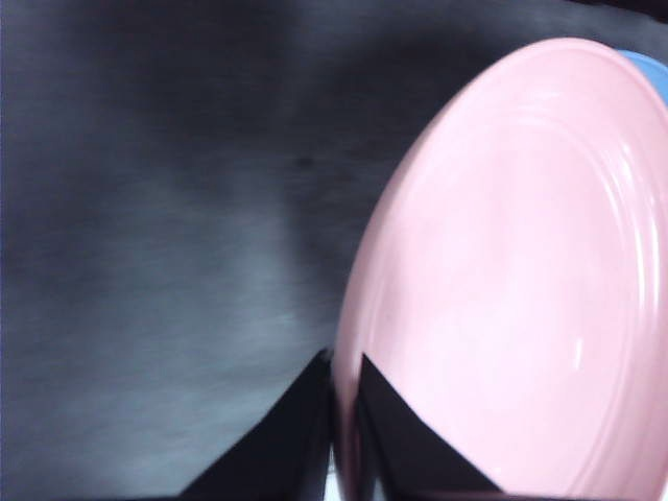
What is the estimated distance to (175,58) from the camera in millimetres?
196

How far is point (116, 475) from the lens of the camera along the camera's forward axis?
200mm

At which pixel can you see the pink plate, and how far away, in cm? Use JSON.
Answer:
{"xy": [522, 283], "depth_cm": 15.8}

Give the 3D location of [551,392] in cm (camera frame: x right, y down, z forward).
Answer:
(7.7, 5.2, 17.4)

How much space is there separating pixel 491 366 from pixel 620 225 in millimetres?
87

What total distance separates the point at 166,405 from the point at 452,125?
16.4cm

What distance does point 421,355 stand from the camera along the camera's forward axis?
13.4 cm

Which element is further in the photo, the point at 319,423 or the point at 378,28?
the point at 378,28

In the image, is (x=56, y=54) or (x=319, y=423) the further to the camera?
(x=56, y=54)

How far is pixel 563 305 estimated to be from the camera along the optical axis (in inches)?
6.84

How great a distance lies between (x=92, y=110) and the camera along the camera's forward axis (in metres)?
0.19

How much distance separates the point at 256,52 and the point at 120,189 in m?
0.08

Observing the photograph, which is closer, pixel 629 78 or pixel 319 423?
pixel 319 423

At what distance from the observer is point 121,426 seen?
0.20m

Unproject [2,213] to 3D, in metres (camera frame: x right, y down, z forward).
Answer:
(-0.127, -0.014, 0.178)

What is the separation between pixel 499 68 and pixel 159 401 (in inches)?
7.18

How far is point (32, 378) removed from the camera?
0.609 ft

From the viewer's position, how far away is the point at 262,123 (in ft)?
0.69
